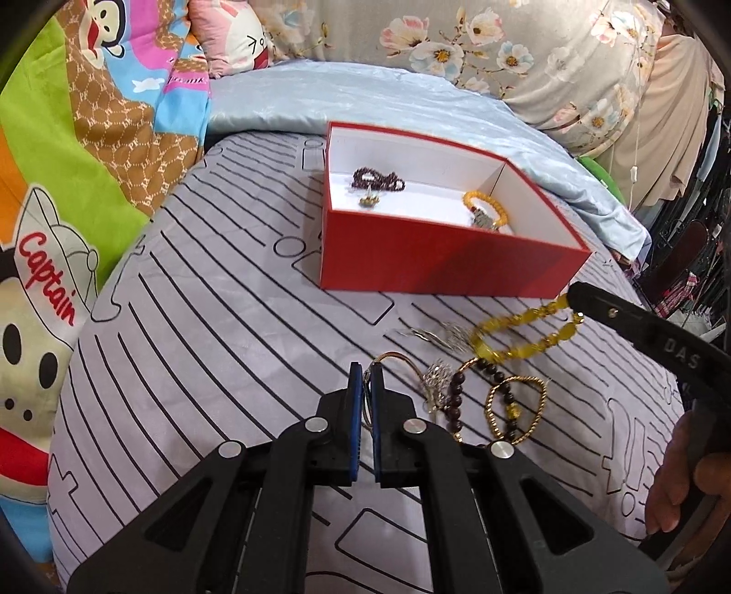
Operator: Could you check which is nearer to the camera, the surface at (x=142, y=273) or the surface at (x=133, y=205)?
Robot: the surface at (x=142, y=273)
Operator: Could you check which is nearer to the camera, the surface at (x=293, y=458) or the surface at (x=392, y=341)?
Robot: the surface at (x=293, y=458)
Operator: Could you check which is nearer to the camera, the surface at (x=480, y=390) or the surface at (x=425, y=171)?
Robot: the surface at (x=480, y=390)
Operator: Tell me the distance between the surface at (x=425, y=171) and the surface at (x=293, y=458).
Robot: 32.9 cm
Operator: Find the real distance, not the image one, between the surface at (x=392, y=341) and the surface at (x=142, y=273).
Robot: 19.5 cm
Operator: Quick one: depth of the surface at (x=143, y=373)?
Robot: 12.6 cm
